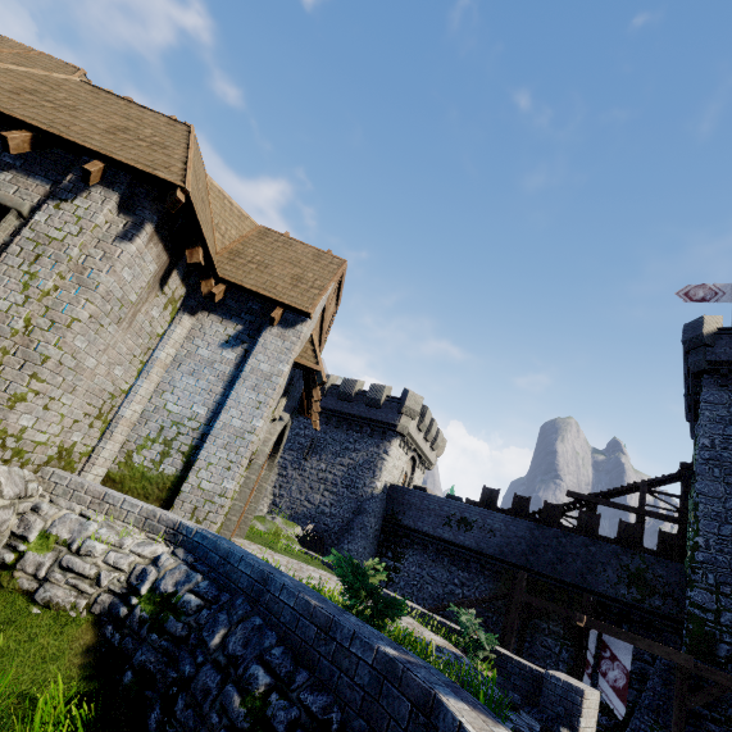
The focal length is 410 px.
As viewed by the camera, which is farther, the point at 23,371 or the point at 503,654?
the point at 503,654

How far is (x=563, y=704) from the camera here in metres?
9.41

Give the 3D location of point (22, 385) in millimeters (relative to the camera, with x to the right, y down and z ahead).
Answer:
(-5399, 315, 6572)

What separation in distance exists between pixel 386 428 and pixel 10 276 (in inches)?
1002

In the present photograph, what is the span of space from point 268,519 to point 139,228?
49.2ft

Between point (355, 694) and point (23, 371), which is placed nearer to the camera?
point (355, 694)

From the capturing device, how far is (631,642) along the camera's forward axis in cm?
1590

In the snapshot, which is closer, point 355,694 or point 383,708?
point 383,708

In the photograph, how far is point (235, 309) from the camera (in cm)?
1073

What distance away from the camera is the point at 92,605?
6144 mm

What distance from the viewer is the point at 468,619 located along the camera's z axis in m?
10.5

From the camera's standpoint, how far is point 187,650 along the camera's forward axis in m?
5.09

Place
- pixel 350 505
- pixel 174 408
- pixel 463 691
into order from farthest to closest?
1. pixel 350 505
2. pixel 174 408
3. pixel 463 691

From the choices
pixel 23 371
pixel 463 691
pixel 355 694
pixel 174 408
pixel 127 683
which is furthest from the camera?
pixel 174 408

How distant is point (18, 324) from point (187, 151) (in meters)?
4.93

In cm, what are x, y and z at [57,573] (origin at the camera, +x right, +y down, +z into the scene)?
(-471, 318, 628)

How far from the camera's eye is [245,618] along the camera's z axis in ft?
16.6

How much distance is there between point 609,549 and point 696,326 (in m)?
13.3

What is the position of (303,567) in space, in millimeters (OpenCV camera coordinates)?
(-1902, 6118, 12310)

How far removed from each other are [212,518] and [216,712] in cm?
503

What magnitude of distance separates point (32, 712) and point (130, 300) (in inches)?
252

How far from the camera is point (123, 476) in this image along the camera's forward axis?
906cm

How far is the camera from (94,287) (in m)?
7.28
